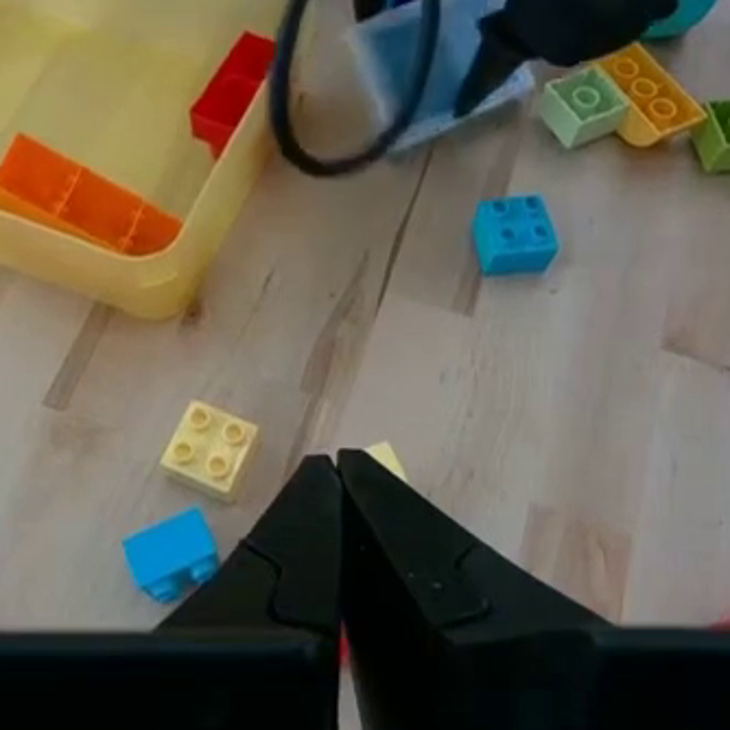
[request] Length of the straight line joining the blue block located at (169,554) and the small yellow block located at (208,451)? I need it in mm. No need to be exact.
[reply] Around 47 mm.
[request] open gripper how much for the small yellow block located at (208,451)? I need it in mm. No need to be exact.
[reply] Close to 32 mm.
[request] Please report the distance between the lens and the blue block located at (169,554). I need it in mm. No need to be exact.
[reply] Roughly 264 mm.
